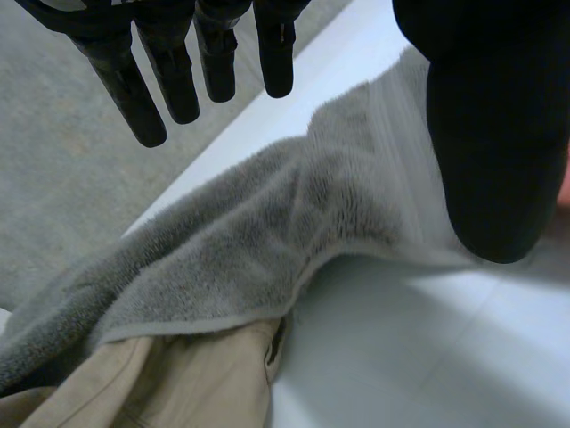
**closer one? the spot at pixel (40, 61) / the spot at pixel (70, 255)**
spot at pixel (40, 61)

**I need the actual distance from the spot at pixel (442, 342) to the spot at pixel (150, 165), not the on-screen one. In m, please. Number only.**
0.543

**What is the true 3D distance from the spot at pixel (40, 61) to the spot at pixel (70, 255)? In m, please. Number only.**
0.290

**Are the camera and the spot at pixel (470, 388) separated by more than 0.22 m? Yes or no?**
no

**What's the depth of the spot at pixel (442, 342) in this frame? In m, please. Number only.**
0.156

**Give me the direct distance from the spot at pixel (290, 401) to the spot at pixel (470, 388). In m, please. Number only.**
0.084

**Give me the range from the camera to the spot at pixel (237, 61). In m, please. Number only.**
0.611

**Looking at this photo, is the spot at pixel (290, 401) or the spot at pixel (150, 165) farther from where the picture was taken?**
spot at pixel (150, 165)

